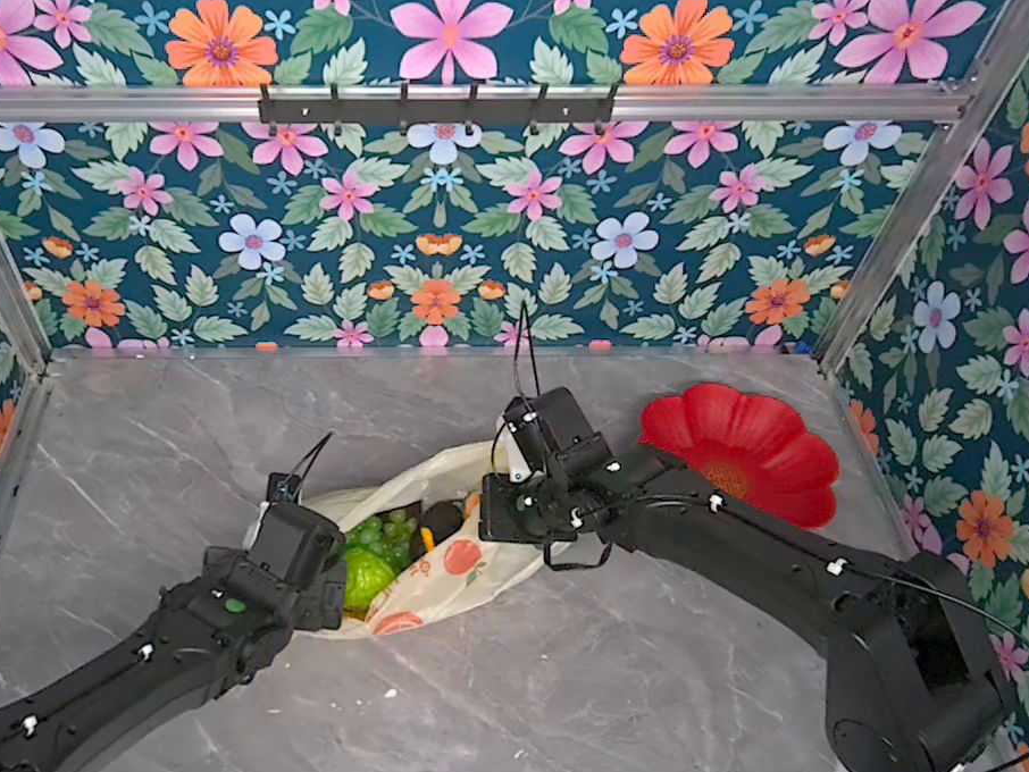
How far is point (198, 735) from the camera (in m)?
0.883
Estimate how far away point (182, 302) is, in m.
1.202
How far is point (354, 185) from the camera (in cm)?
105.8
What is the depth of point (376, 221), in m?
1.104
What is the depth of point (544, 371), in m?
1.222
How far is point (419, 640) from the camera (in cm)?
94.4
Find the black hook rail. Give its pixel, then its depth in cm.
(404, 110), 94.4 cm
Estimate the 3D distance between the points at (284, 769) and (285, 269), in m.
0.647
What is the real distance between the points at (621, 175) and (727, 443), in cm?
38.4
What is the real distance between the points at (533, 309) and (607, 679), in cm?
54.0
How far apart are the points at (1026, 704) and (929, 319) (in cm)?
46.4
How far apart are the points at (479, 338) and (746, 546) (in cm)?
72.7
